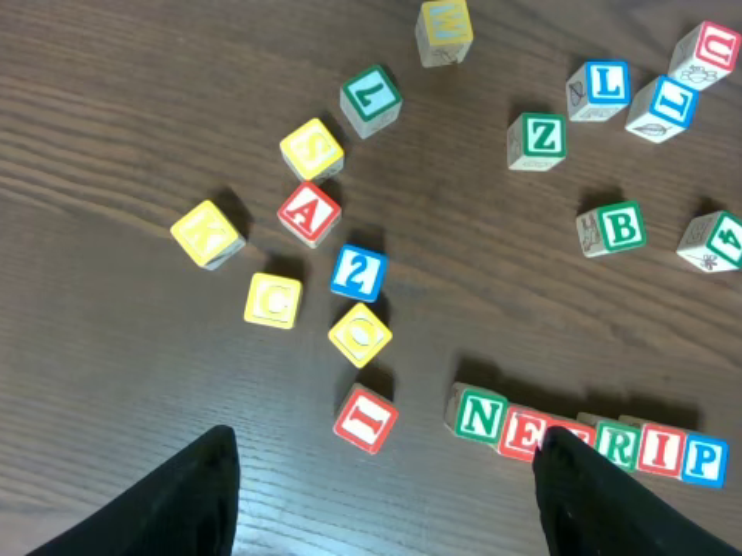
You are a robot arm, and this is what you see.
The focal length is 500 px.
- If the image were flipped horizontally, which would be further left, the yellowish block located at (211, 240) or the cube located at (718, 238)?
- The cube
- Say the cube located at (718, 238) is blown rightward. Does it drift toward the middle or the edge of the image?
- The edge
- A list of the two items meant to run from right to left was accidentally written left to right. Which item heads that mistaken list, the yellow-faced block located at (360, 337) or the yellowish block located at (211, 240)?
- The yellowish block
